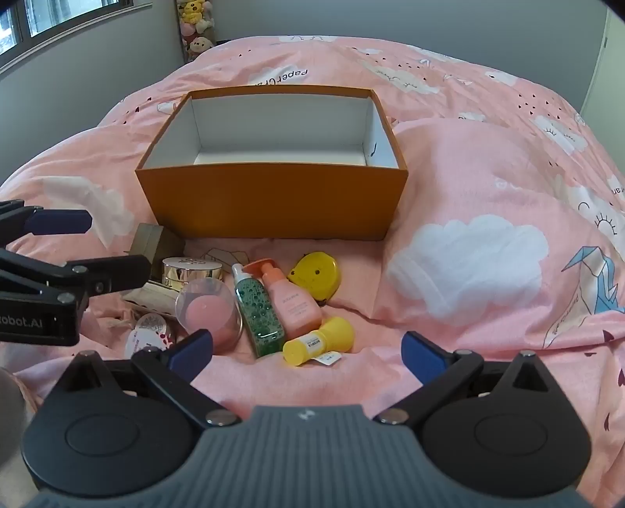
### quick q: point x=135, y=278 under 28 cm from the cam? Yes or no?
Yes

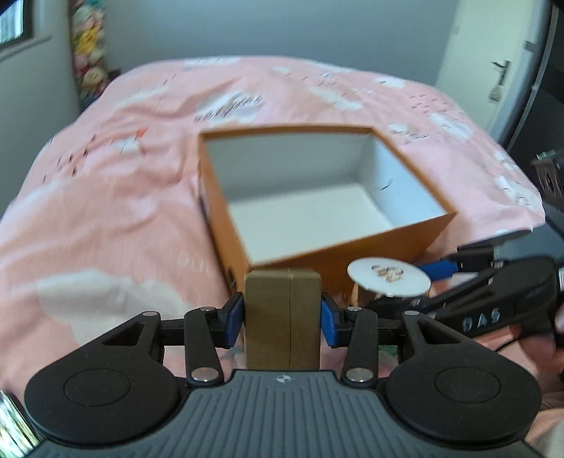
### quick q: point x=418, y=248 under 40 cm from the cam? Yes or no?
Yes

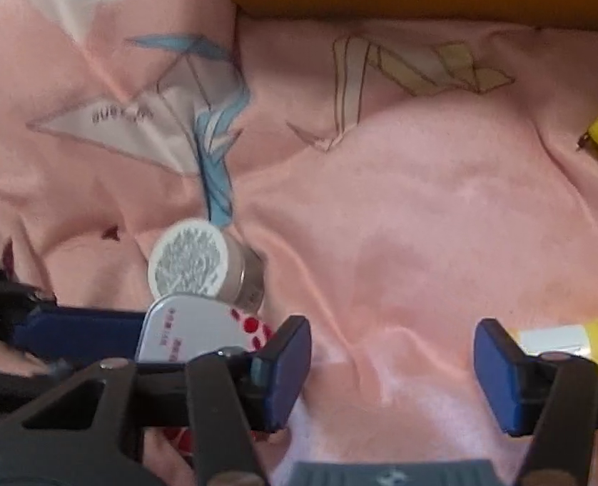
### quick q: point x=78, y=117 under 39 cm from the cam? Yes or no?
Yes

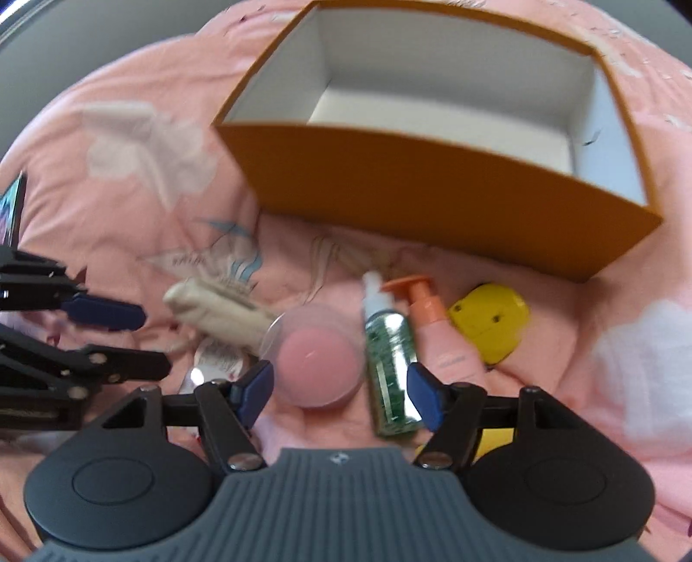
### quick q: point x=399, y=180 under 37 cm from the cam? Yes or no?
Yes

